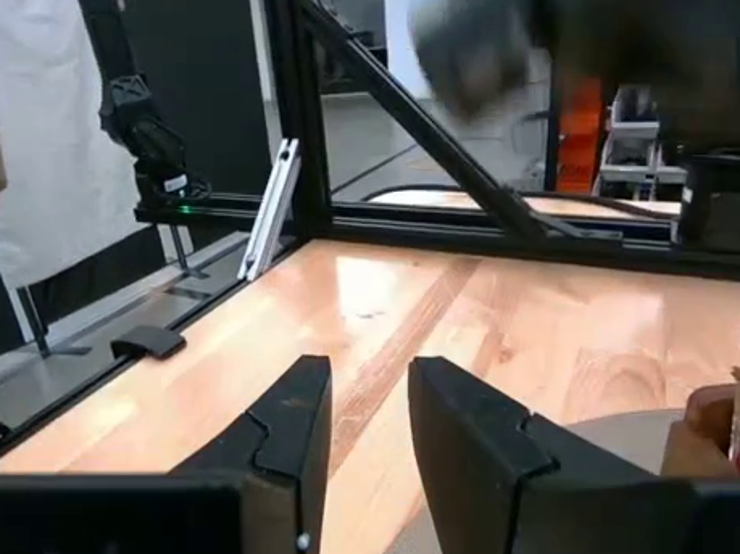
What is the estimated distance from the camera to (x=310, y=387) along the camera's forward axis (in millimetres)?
84

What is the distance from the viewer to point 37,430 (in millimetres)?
300

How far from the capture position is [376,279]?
1.490 feet

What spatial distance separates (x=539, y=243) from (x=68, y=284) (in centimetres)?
208.8

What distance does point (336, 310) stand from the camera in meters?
0.411

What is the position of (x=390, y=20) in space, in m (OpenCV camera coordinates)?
(0.173, -2.269, 4.607)

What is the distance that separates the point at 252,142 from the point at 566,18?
279.4 cm

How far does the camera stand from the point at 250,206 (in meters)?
0.625

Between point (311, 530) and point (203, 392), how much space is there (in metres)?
0.273

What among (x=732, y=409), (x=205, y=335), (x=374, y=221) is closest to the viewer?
(x=732, y=409)

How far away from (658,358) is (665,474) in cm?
13.2

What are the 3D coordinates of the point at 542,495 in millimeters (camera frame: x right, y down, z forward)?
(18, 23, 57)

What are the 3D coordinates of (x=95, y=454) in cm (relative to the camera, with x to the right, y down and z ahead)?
(-15.5, 10.1, 27.8)

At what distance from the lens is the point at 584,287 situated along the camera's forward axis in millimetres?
414

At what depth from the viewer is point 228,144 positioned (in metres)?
2.618

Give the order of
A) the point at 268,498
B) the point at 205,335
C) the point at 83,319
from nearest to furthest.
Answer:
the point at 268,498, the point at 205,335, the point at 83,319

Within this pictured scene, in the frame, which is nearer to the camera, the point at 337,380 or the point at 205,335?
the point at 337,380

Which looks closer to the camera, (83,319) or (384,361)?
(384,361)

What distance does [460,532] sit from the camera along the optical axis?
0.259 ft

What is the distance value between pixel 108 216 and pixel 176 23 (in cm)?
91.5

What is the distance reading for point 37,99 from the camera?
1774 mm

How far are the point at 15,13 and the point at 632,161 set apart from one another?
218.7 centimetres
